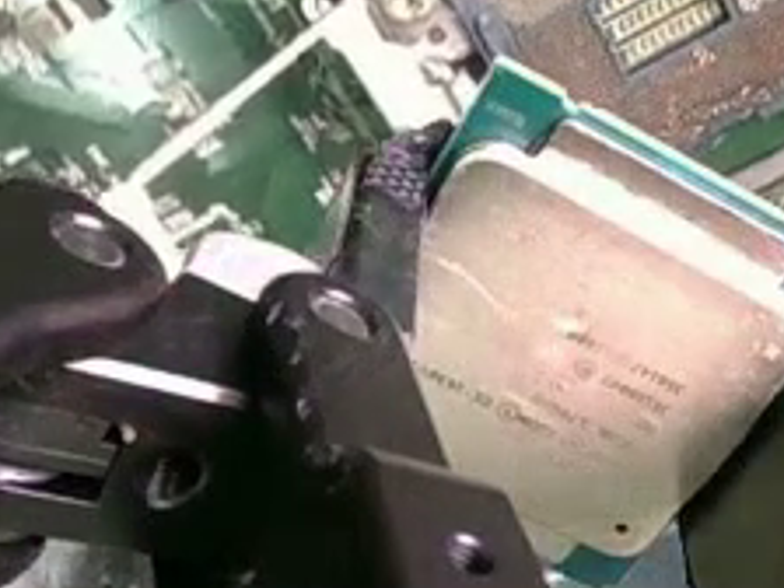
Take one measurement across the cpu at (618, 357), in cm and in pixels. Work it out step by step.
Physical size ≈ 4.2 cm
Edges: (420, 242), (744, 431)
Size in the image = √((744 − 420)² + (431 − 242)²) = 375 px
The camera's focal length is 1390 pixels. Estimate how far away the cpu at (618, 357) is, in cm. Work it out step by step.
Depth = focal length × physical size ÷ size in the image = 1390 × 4.2 ÷ 375 = 15.6 cm
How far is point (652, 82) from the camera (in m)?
0.234
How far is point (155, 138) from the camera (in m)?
0.243
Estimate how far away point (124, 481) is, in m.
0.108
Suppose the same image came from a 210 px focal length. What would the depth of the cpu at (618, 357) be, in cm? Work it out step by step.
Depth = focal length × physical size ÷ size in the image = 210 × 4.2 ÷ 375 = 2.4 cm
